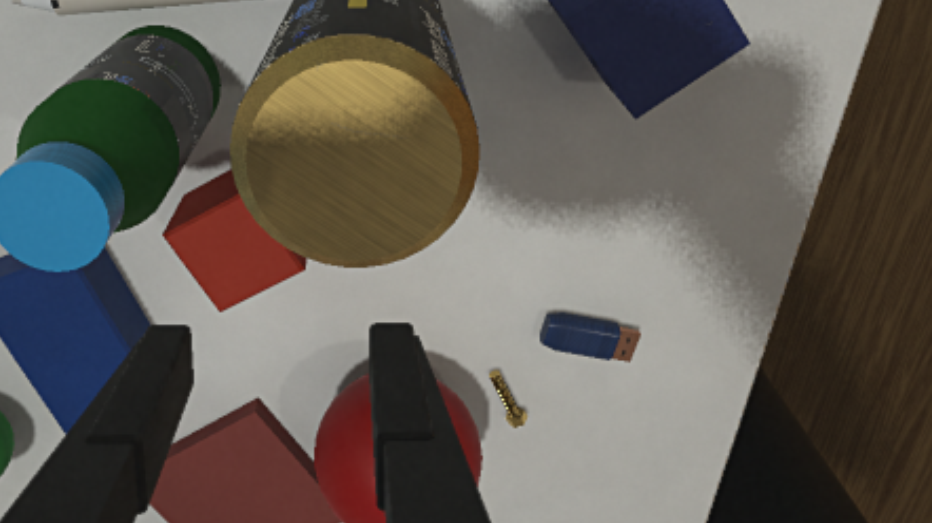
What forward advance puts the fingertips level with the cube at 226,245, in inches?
6 inches

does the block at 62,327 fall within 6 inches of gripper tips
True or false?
false

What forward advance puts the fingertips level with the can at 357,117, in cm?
5 centimetres

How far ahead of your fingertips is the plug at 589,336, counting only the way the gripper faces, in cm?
19 centimetres

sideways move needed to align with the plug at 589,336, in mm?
right by 107 millimetres

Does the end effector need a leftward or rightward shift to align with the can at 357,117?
right

